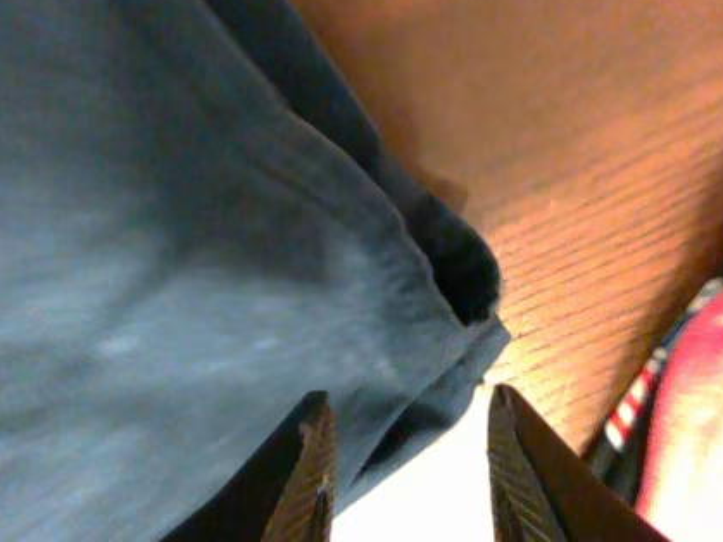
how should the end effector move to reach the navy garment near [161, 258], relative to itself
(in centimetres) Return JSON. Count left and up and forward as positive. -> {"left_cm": 5.4, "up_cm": 1.5, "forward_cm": 3.6}
